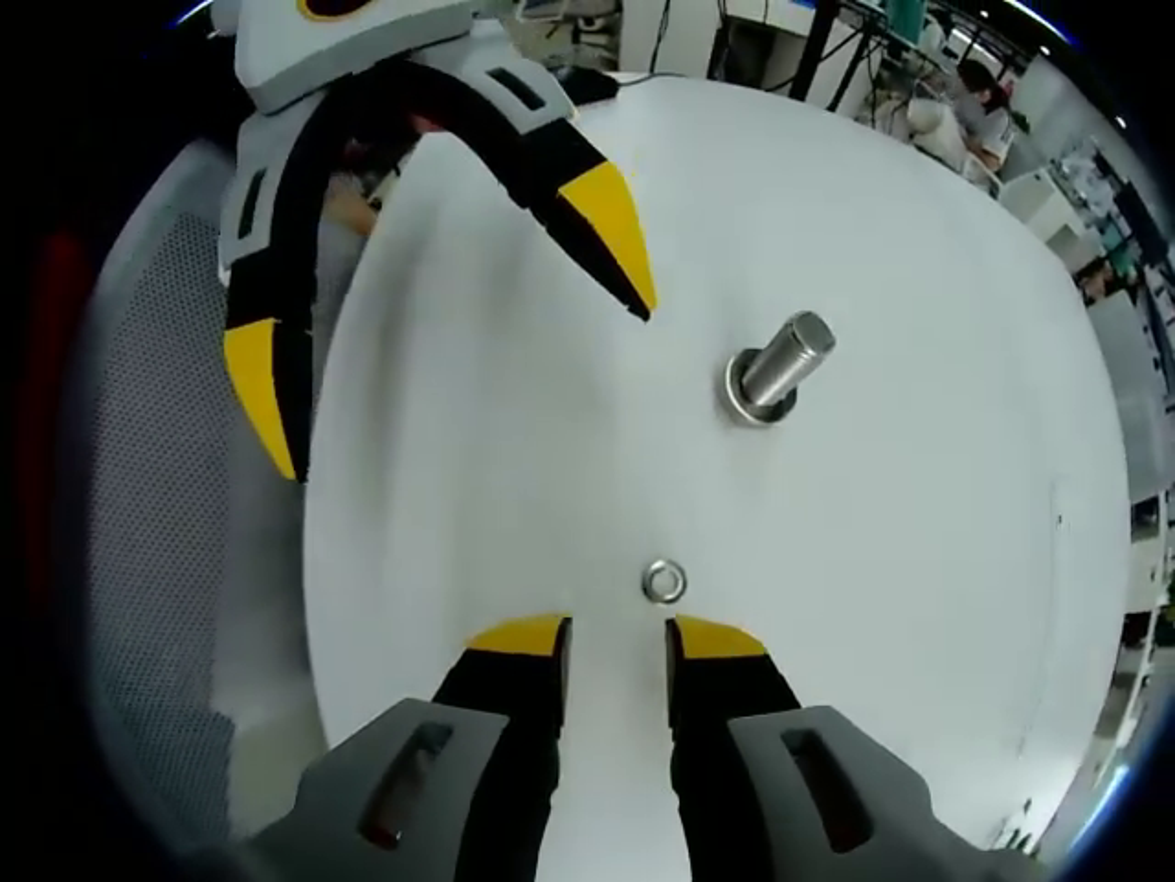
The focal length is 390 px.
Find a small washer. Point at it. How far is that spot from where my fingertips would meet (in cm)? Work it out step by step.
Where the fingertips would meet: pixel (612, 628), depth ≈ 12.5 cm
Small washer: pixel (663, 579), depth ≈ 16.0 cm
Ahead = object depth - fingertip depth = 16.0 - 12.5 = 3.5 cm
Right of the fingertips ≈ 2.3 cm
Down from the fingertips ≈ -0.6 cm
Straight-line distance = √(ahead² + right² + down²) = √(3.5² + 2.3² + (-0.6)²) = 4.2 cm
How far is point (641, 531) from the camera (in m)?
0.165
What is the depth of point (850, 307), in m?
0.195
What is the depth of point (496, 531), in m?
0.165
